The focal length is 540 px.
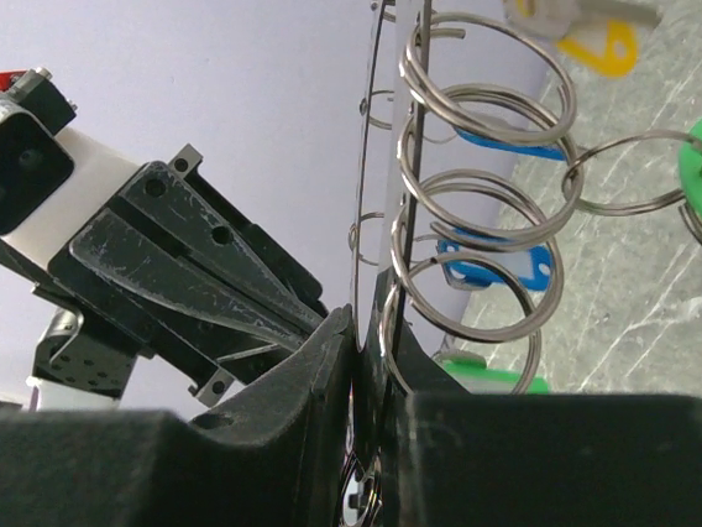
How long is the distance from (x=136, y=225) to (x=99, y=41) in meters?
0.55

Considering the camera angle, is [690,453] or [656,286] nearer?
[690,453]

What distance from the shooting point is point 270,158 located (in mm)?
703

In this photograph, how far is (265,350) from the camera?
0.23 m

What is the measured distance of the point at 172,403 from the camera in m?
0.82

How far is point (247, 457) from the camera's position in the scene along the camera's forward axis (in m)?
0.05

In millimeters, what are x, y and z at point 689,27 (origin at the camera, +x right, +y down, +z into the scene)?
(265, -185, 396)

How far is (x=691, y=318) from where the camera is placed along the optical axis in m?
0.34

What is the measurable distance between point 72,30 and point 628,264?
0.66 m

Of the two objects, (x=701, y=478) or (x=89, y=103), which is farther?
(x=89, y=103)

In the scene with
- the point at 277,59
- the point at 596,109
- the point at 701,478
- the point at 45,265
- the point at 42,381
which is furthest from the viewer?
the point at 277,59

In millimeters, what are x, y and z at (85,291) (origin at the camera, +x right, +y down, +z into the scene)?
(-105, 11, 221)

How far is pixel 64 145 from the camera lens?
0.22 m

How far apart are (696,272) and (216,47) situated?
0.56 meters

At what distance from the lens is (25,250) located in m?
0.22

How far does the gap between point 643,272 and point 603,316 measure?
5.6 cm

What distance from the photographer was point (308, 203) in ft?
2.38

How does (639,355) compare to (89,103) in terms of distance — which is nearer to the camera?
(639,355)

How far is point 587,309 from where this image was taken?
0.46 meters

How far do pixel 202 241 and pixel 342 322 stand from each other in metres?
0.11

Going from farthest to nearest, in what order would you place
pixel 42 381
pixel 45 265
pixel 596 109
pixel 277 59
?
pixel 277 59
pixel 596 109
pixel 42 381
pixel 45 265

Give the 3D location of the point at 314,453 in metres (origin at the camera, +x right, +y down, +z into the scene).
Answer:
(-0.005, 0.029, 0.083)

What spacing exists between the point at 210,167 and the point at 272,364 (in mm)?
530
